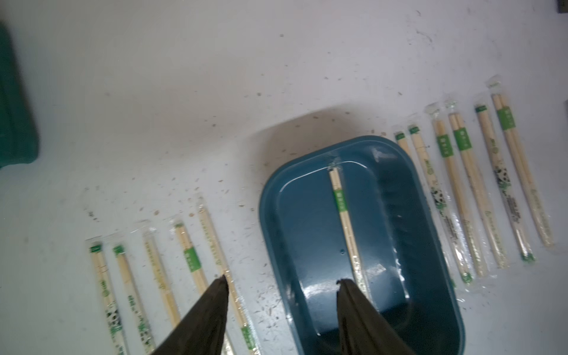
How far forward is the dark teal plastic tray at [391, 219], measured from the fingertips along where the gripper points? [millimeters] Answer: ~139 millimeters
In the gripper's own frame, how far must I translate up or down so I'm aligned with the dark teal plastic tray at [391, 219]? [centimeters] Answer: 7.2 centimeters down
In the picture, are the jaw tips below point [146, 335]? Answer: no
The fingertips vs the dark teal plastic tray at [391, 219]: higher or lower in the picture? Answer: lower
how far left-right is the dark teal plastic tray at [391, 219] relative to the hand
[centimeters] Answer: 13.7 centimeters to the right
